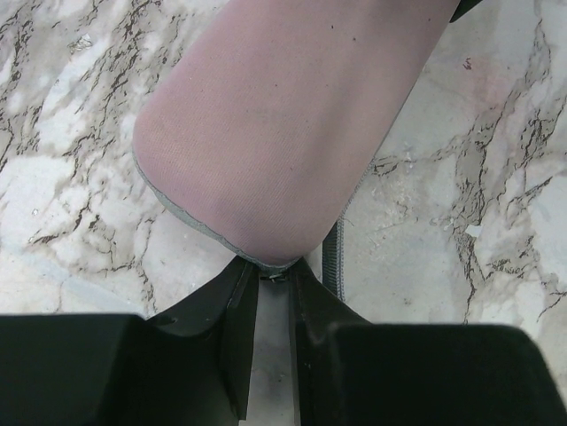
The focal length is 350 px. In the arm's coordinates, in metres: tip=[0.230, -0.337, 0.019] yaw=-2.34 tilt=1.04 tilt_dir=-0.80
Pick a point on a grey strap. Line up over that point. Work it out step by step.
Grey strap: at (332, 257)
Spot straight below the gripper: (271, 261)
Error right in the picture ≈ 0.028 m
Error up in the picture ≈ 0.002 m
Picture right, in the arm's axes = (cos(yaw), sin(yaw)) = (cos(-2.34), sin(-2.34)) = (-0.696, -0.718)
Picture up, in the arm's axes = (-sin(yaw), cos(yaw)) = (0.718, -0.696)
Move = error right × picture right + error up × picture up = 0.028 × (-0.696, -0.718) + 0.002 × (0.718, -0.696) = (-0.018, -0.021) m
Target = tip + move = (0.230, -0.337) + (-0.018, -0.021) = (0.212, -0.358) m
Distance to move = √((-0.018)² + (-0.021)²) = 0.028 m
Lined up to begin with (within 0.02 m)? 0.028 ≥ 0.02, so no
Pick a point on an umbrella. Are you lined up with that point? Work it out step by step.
Umbrella: at (283, 115)
Spot straight below the gripper: (271, 261)
Error right in the picture ≈ 0.003 m
Error up in the picture ≈ 0.040 m
Picture right, in the arm's axes = (cos(yaw), sin(yaw)) = (cos(-2.34), sin(-2.34)) = (-0.696, -0.718)
Picture up, in the arm's axes = (-sin(yaw), cos(yaw)) = (0.718, -0.696)
Move = error right × picture right + error up × picture up = 0.003 × (-0.696, -0.718) + 0.040 × (0.718, -0.696) = (0.027, -0.030) m
Target = tip + move = (0.230, -0.337) + (0.027, -0.030) = (0.257, -0.367) m
Distance to move = √(0.027² + (-0.030)²) = 0.040 m
Lined up (within 0.02 m)? 0.040 ≥ 0.02, so no
